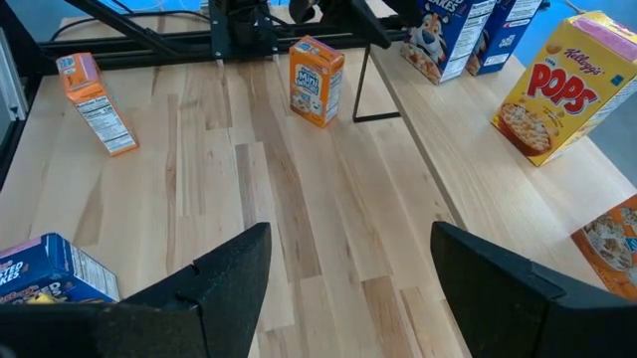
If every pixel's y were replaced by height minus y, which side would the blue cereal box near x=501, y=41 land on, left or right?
Right
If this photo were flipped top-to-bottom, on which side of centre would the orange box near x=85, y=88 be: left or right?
Left
